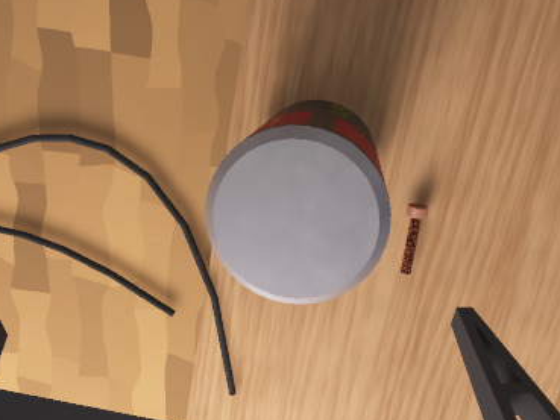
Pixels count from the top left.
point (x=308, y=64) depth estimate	29.6 cm
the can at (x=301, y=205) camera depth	19.1 cm
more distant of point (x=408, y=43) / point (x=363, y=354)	point (x=363, y=354)
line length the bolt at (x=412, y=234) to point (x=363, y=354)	8.3 cm
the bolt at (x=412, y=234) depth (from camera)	30.5 cm
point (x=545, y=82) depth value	28.5 cm
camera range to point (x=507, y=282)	31.5 cm
